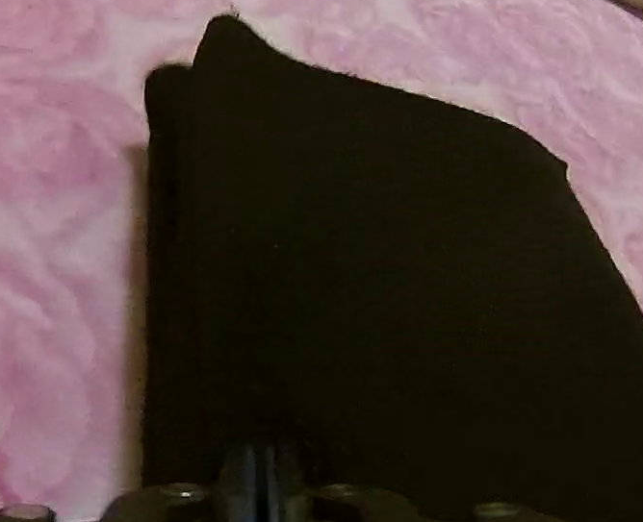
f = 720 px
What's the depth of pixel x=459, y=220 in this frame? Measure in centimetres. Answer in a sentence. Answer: It's about 26.3 centimeters away.
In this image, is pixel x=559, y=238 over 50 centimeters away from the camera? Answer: nope
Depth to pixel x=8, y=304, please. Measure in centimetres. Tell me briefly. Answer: About 22.6 centimeters.
